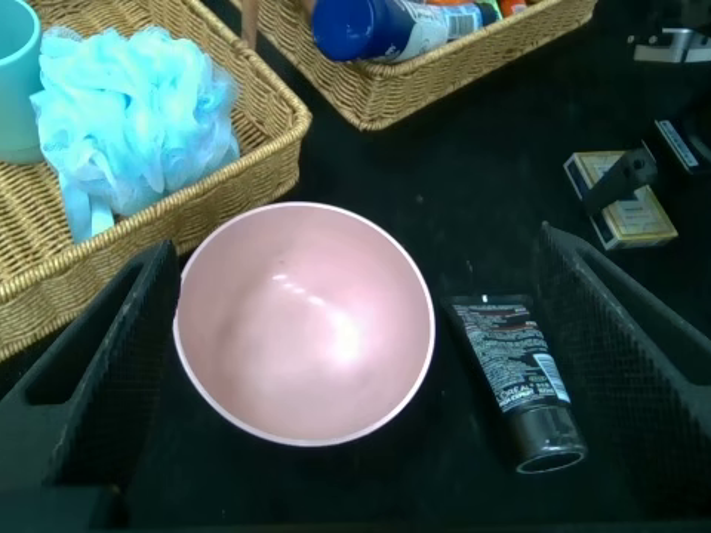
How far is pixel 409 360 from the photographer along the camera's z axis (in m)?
0.284

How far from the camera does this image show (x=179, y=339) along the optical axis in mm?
248

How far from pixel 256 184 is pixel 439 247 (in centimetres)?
15.5

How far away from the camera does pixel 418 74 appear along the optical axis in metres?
0.424

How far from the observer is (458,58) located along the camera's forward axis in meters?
0.450

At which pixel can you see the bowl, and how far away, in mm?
[302,326], 329 mm

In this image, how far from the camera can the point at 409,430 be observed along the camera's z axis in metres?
0.320

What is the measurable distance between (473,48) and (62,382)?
1.543ft

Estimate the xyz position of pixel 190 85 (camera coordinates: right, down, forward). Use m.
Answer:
(-0.103, -0.113, 0.289)

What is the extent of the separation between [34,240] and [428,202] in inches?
12.13

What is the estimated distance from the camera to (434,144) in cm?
45.4

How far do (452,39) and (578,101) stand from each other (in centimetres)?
17.0

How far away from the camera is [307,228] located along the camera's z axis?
0.314 meters

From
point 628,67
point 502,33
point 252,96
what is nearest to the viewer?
point 252,96

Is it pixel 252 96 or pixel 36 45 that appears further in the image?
pixel 252 96

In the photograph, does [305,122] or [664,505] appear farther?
[305,122]

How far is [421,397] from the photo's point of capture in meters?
0.333

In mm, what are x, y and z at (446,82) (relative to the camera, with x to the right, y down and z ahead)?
(88, -179, 472)
